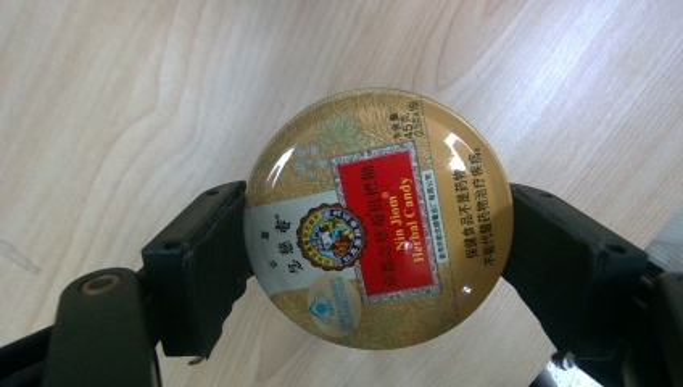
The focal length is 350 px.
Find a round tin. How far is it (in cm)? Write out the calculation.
Location: (377, 215)
Opposite edges: (245, 219), (511, 219)
Apparent span = 511 - 245 = 266 px
Actual span: about 6.8 cm
Distance = focal length * actual span / apparent span = 350 * 6.8 / 266 = 8.9 cm
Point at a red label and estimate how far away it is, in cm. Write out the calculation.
Location: (377, 179)
Opposite edges: (373, 159), (400, 289)
Apparent span = sqrt((400 - 373)^2 + (289 - 159)^2) = 133 px
Actual span: about 3.4 cm
Distance = focal length * actual span / apparent span = 350 * 3.4 / 133 = 8.9 cm
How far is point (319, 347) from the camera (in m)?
0.191
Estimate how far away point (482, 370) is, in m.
0.183
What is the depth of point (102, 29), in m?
0.176
